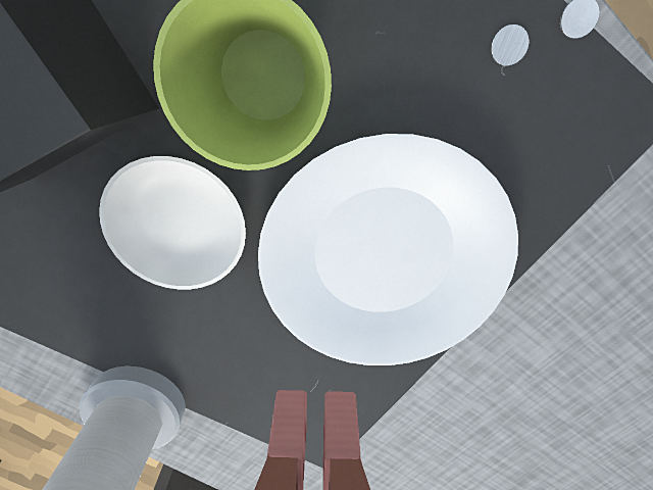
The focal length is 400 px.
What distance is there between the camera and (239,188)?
29.4 cm

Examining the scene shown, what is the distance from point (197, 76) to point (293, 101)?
0.208 feet

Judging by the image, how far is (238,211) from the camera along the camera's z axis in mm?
280

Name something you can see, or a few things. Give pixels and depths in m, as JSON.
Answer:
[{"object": "plate", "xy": [388, 249], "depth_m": 0.311}, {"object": "cup", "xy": [243, 80], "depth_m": 0.259}, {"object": "bowl", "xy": [172, 223], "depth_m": 0.301}, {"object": "coin", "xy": [509, 45], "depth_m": 0.253}]

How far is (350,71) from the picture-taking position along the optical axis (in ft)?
0.856

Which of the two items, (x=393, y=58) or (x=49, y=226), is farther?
(x=49, y=226)

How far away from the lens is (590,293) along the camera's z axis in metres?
0.334

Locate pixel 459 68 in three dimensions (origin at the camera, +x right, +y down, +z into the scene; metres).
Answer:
(0.087, -0.114, 0.261)

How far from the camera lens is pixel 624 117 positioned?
0.274 m

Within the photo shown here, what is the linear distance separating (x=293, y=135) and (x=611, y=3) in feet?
4.045

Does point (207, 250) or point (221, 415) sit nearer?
point (207, 250)

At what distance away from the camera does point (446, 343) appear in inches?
12.91

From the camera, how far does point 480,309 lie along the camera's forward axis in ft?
1.038

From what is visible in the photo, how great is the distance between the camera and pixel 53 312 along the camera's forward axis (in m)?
0.339

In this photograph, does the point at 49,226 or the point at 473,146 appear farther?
the point at 49,226

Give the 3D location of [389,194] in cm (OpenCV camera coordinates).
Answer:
(4.6, -3.7, 29.2)

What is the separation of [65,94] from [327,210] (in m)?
0.170

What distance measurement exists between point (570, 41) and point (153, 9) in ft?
0.858
